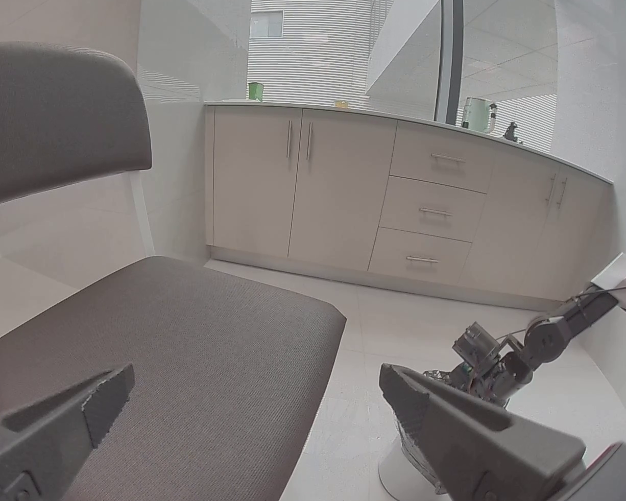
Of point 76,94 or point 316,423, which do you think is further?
point 316,423

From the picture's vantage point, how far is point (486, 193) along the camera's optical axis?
1055 mm

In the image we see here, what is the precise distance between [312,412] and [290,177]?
97.1 cm

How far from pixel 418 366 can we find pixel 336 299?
1.490 feet

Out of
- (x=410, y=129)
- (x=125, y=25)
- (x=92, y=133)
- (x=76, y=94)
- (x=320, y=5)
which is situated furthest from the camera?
(x=320, y=5)

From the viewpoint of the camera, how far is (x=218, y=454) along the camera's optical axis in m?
0.171

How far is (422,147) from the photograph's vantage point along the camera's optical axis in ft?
3.301

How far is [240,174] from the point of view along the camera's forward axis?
1092 millimetres

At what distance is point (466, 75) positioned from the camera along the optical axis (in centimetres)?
125.8

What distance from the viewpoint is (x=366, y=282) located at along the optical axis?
52.36 inches

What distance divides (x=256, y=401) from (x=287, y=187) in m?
0.974

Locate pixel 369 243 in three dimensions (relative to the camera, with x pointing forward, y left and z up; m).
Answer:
(1.191, -0.251, 0.028)

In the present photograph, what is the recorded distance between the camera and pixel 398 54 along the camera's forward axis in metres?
1.303

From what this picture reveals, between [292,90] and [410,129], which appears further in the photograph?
[292,90]

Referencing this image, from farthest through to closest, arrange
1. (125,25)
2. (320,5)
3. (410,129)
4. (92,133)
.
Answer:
(320,5) > (410,129) > (125,25) > (92,133)

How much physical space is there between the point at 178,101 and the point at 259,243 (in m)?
0.710

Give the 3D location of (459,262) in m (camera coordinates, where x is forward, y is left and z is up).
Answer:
(1.195, -0.687, -0.058)

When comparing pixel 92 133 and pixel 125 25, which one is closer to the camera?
pixel 92 133

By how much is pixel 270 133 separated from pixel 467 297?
49.44 inches

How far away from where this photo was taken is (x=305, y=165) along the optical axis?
106.7cm

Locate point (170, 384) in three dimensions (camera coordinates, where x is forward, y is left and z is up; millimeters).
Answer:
(215, 132, -133)

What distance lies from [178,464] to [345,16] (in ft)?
6.248

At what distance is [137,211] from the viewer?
1.319 feet
